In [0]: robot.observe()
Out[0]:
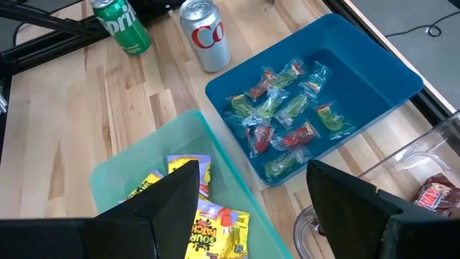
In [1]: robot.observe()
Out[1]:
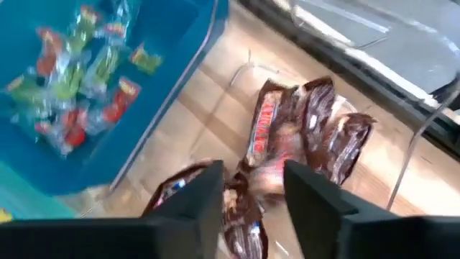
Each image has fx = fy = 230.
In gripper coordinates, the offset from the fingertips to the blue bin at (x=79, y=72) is 7.4 in to the left, 0.9 in up and 6.8 in forward.
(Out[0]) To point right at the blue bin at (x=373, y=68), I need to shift 8.2 in to the right and 0.7 in up.
